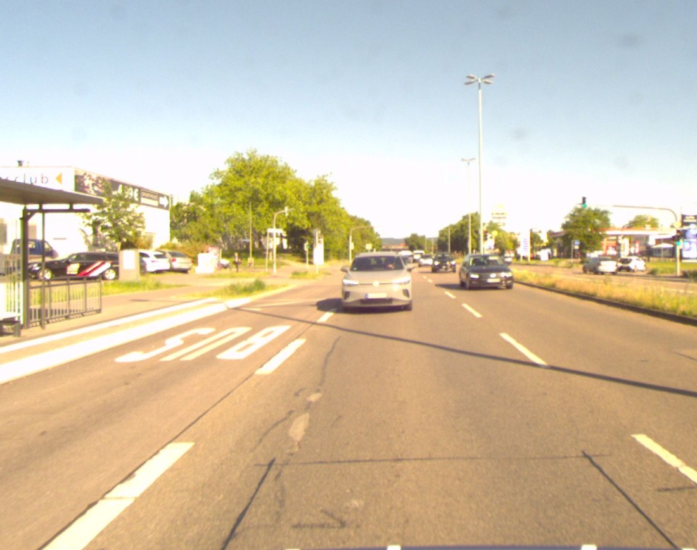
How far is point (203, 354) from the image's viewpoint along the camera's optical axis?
34.0 feet

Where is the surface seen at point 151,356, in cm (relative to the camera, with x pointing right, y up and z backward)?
(-336, -140, -1036)

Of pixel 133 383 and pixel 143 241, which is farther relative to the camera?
pixel 143 241

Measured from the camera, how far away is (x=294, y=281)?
35.2 m

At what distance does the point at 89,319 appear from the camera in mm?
14446

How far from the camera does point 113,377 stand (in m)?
8.67

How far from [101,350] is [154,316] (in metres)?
4.55

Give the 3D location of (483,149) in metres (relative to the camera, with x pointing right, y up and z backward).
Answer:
(10.03, 9.24, -41.45)

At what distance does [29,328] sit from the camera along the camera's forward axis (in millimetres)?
11998

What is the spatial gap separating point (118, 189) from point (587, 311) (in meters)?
34.7

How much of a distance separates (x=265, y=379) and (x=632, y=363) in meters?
5.32

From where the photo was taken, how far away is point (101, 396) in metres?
7.51

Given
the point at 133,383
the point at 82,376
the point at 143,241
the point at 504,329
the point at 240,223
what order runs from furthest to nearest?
the point at 240,223 → the point at 143,241 → the point at 504,329 → the point at 82,376 → the point at 133,383

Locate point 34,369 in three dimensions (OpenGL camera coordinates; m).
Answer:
(-4.56, -1.38, -8.94)

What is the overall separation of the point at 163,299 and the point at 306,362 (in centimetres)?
1241

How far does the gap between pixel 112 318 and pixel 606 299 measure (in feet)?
43.3

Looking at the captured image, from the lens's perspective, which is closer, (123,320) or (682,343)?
(682,343)

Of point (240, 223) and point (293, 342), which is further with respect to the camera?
point (240, 223)

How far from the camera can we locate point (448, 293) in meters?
22.1

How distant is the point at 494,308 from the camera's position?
16.3 metres

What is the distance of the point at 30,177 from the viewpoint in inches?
1401

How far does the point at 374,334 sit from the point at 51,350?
5852mm

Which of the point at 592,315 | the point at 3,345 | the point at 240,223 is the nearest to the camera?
the point at 3,345
